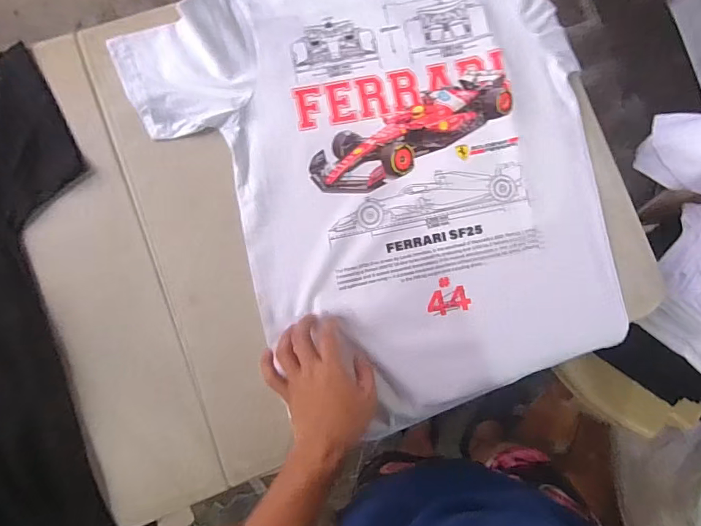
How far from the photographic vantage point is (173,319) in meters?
0.588

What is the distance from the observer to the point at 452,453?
4.102 ft

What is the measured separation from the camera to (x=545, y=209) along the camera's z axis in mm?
552

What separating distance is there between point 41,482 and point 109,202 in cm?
33.1

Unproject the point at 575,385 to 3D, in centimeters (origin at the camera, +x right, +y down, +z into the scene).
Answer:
(46.5, 25.2, 86.4)

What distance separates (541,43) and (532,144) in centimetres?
14.7

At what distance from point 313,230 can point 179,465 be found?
12.62 inches

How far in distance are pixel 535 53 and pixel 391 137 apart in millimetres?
230

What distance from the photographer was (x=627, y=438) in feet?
3.885

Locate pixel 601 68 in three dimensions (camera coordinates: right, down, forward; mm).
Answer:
(801, -618, 1281)

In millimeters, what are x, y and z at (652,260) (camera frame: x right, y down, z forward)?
(405, -3, 541)

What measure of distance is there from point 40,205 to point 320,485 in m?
0.474

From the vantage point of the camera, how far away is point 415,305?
56.2 centimetres

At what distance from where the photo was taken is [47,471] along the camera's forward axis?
576 mm

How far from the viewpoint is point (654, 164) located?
0.686 meters

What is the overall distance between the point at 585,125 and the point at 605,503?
125.9 centimetres

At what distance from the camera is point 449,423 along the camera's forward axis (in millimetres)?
1247

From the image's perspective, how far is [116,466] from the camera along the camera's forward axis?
58.1 centimetres
